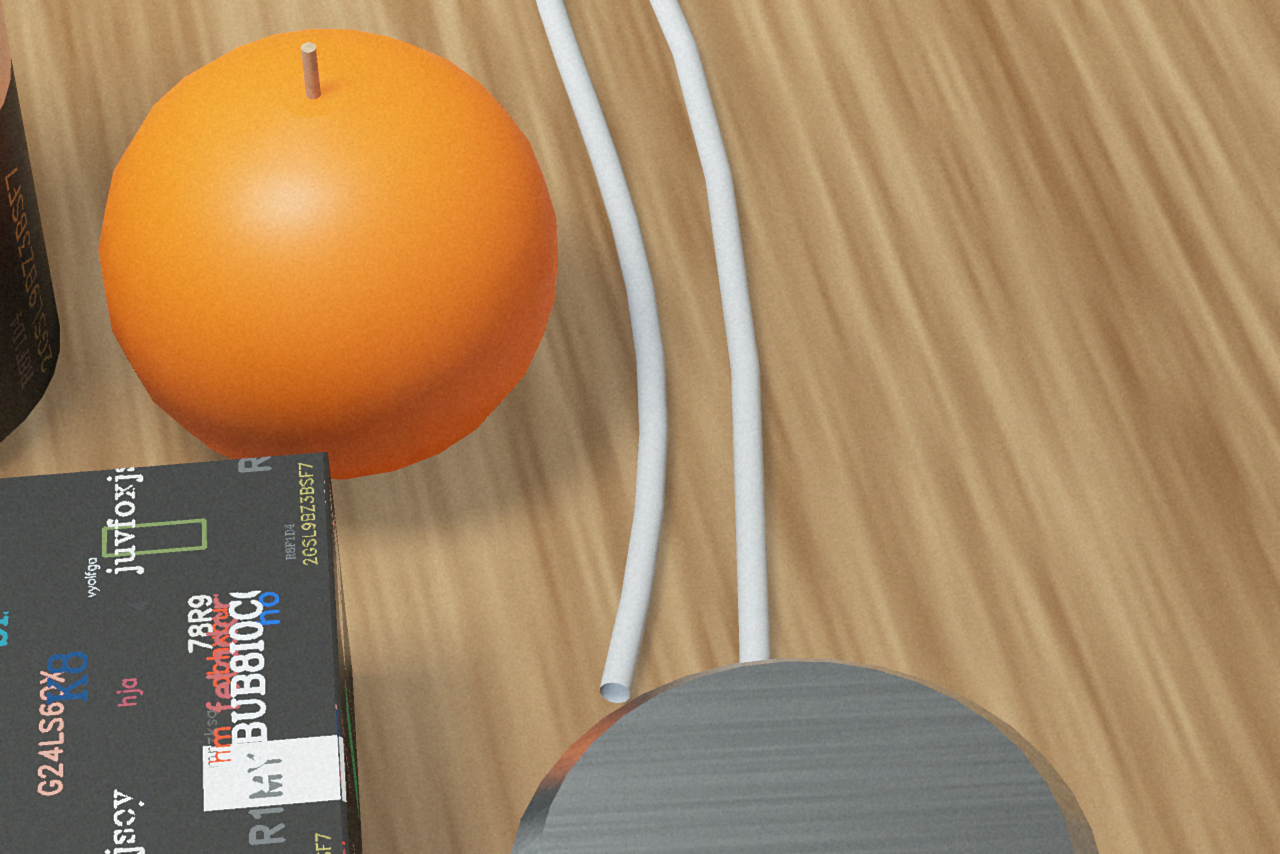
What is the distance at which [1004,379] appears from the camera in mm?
659

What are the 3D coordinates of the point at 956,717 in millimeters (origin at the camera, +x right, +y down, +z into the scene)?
(40, 37, 463)

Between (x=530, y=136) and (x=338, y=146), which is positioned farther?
(x=530, y=136)

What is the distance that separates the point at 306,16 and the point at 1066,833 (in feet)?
1.10

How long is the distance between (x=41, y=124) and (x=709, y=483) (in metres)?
0.16

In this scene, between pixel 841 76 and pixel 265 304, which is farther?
pixel 841 76

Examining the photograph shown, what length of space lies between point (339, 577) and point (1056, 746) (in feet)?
0.40

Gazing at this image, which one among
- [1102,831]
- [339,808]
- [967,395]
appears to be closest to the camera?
[339,808]

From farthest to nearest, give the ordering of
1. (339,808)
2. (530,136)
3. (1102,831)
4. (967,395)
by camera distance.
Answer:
(530,136) > (967,395) > (1102,831) > (339,808)

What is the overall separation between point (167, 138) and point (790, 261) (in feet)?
0.43

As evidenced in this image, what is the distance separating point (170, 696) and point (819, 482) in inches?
5.82

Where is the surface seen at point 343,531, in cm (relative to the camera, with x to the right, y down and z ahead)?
(-5.2, 1.8, 63.6)

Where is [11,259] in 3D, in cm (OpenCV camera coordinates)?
(-10.8, -2.9, 62.5)

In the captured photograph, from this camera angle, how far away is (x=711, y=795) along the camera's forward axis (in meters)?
0.46

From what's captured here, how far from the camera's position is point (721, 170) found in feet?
2.27

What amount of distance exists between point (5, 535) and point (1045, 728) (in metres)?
0.17

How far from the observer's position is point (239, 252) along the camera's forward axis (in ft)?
1.95

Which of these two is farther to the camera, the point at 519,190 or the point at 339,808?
the point at 519,190

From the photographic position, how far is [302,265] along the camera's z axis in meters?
0.59

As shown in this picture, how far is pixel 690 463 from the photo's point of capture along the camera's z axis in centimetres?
64.6

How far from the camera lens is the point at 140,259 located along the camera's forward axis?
60.6 centimetres

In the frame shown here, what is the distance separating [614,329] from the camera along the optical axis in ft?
2.20

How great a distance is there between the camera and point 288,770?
0.53m
